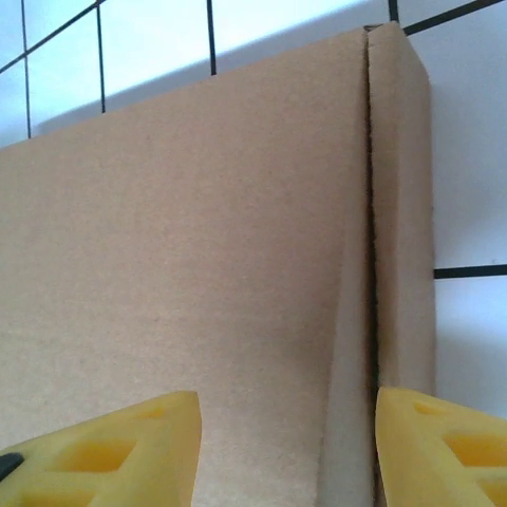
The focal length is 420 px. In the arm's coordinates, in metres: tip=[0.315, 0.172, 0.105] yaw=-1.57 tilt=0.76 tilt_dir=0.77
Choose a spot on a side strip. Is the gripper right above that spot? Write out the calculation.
Side strip: pixel (402, 211)
Spot straight below the gripper: (327, 392)
Error right in the picture ≈ 0.013 m
Error up in the picture ≈ 0.049 m
Picture right, in the arm's axes = (cos(yaw), sin(yaw)) = (cos(-1.57), sin(-1.57)) = (0.001, -1.000)
Picture up, in the arm's axes = (-sin(yaw), cos(yaw)) = (1.000, 0.001)
Move = error right × picture right + error up × picture up = 0.013 × (0.001, -1.000) + 0.049 × (1.000, 0.001) = (0.049, -0.013) m
Target = tip + move = (0.315, 0.172) + (0.049, -0.013) = (0.364, 0.159) m
Length of the move = √(0.049² + (-0.013)²) = 0.051 m
Lined up (within 0.02 m)? 0.051 ≥ 0.02, so no
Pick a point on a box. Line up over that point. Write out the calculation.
Box: pixel (174, 275)
Spot straight below the gripper: (327, 392)
Error right in the picture ≈ -0.065 m
Error up in the picture ≈ 0.032 m
Picture right, in the arm's axes = (cos(yaw), sin(yaw)) = (cos(-1.57), sin(-1.57)) = (0.001, -1.000)
Picture up, in the arm's axes = (-sin(yaw), cos(yaw)) = (1.000, 0.001)
Move = error right × picture right + error up × picture up = -0.065 × (0.001, -1.000) + 0.032 × (1.000, 0.001) = (0.032, 0.065) m
Target = tip + move = (0.315, 0.172) + (0.032, 0.065) = (0.347, 0.237) m
Length of the move = √(0.032² + 0.065²) = 0.072 m
Already lined up (within 0.02 m)? 0.072 ≥ 0.02, so no
